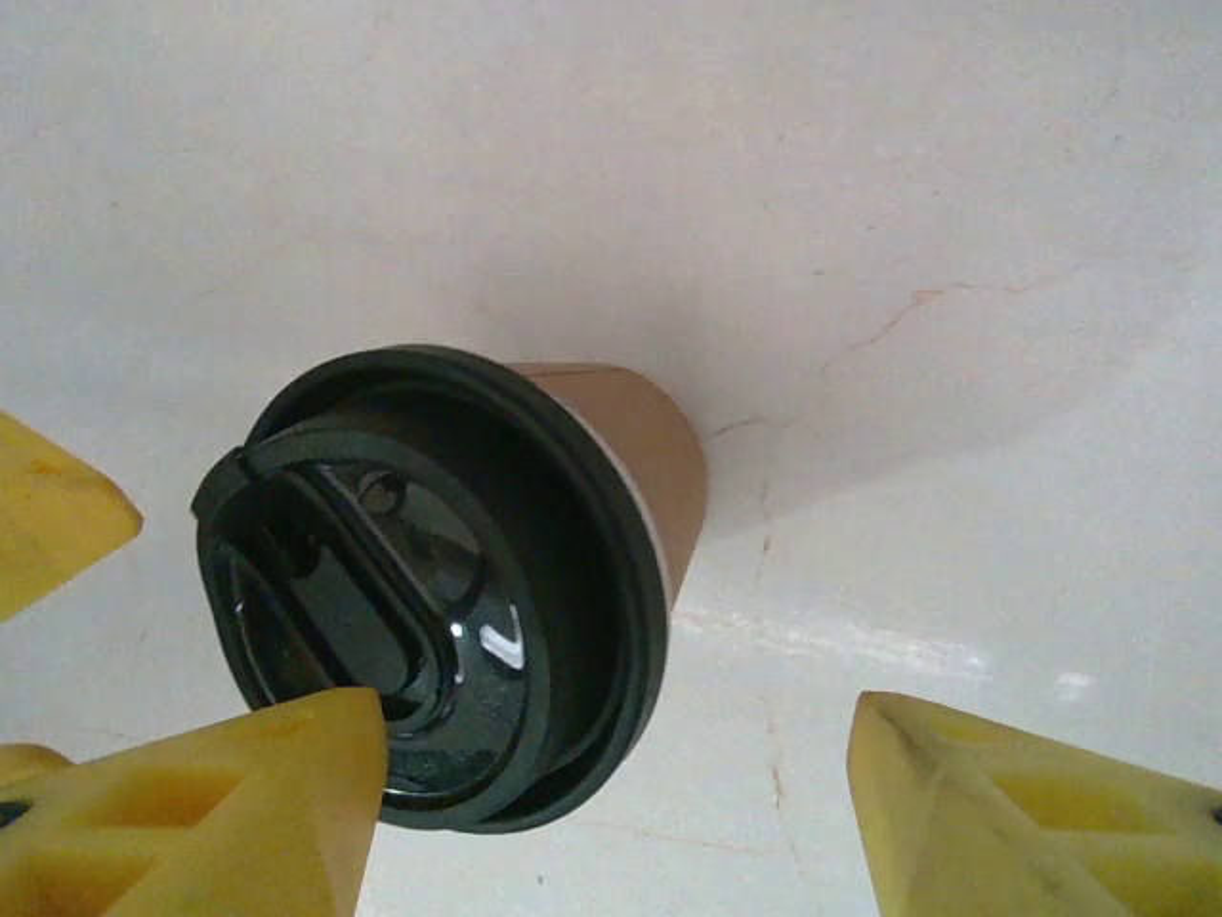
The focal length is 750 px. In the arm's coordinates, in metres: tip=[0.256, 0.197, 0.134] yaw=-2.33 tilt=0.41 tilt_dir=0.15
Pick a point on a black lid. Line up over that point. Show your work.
Black lid: at (422, 535)
Going straight down, the gripper lands at: (659, 659)
Gap right in the image ≈ -0.036 m
Gap up in the image ≈ 0.017 m
Image right, in the arm's axes = (cos(yaw), sin(yaw)) = (cos(-2.33), sin(-2.33)) = (-0.688, -0.725)
Image up, in the arm's axes = (-sin(yaw), cos(yaw)) = (0.725, -0.688)
Move = gap right × image right + gap up × image up = -0.036 × (-0.688, -0.725) + 0.017 × (0.725, -0.688) = (0.037, 0.014) m
New position = tip + move = (0.256, 0.197) + (0.037, 0.014) = (0.293, 0.211) m
Distance to move = √(0.037² + 0.014²) = 0.040 m
Lined up before moving (within 0.02 m)? 0.040 ≥ 0.02, so no
